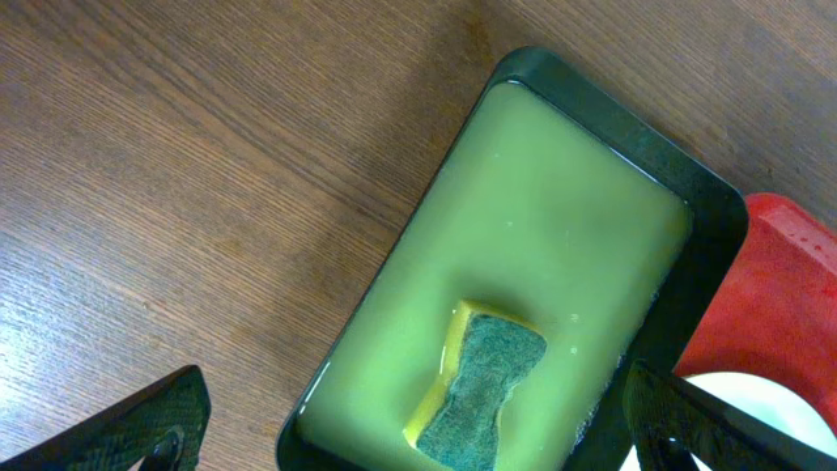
Operator: If this image were rotated 180 degrees, which side of the gripper would the sponge near (495,346) be on, left or right?
Robot: left
Operator: Suppose the picture is rotated 360 degrees. Which side of the gripper would the sponge near (495,346) then be on, right or left?
Robot: right
